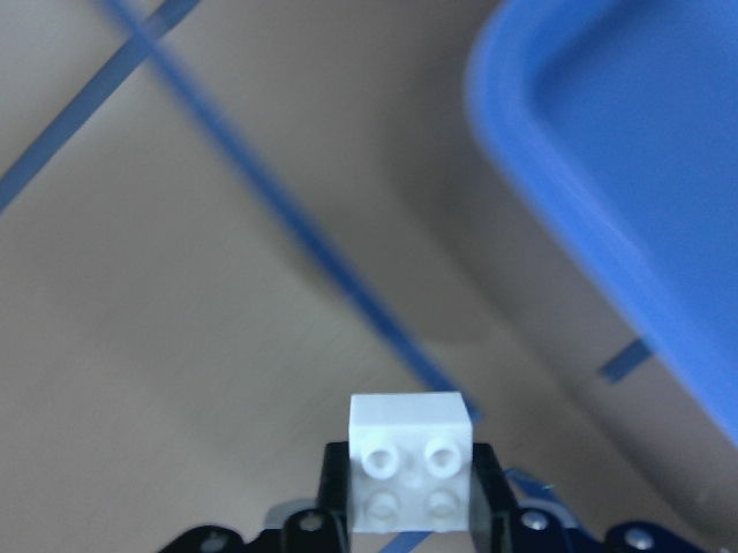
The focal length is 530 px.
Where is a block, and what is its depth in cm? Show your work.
Pixel: (408, 438)
Edges: (409, 394), (412, 530)
Size in pixels = √((412 − 409)² + (530 − 394)²) = 136 px
True size ≈ 3.7 cm
Distance from the camera = focal length × true size ÷ size in pixels = 530 × 3.7 ÷ 136 = 14.4 cm
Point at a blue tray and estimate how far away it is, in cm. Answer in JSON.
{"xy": [603, 100], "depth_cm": 21.9}
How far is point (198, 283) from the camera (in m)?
0.244
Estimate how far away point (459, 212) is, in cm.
23.2
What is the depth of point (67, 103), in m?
0.233
